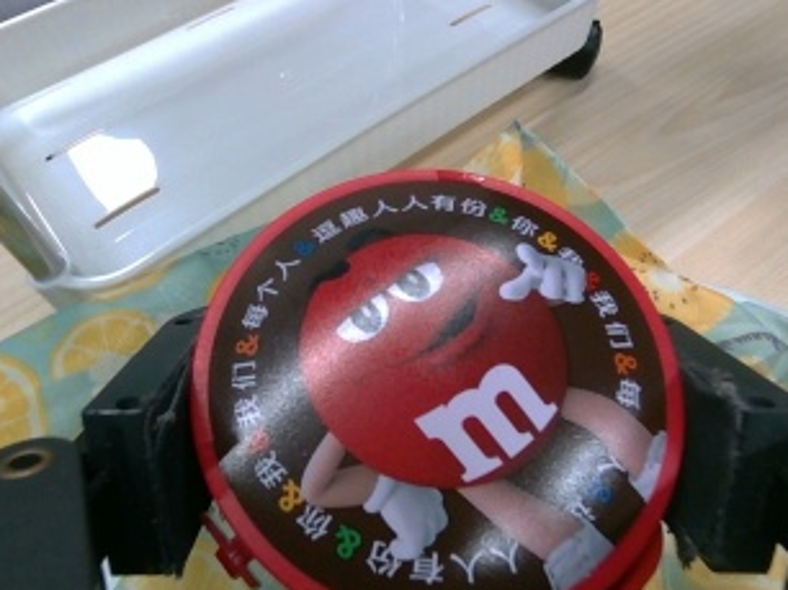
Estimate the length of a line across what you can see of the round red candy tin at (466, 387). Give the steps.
Actual span ≈ 6.6 cm
Endpoints: (194, 387), (678, 387)
Span in the image = 678 − 194 = 484 px
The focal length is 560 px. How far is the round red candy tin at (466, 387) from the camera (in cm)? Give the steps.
Distance from the camera = focal length × actual span / span in the image = 560 × 6.6 / 484 = 7.6 cm
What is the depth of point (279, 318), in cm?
8.0
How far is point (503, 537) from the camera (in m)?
0.067
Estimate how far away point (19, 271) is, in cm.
30.1
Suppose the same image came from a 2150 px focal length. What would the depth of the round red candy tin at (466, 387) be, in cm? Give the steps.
Distance from the camera = focal length × actual span / span in the image = 2150 × 6.6 / 484 = 29.3 cm
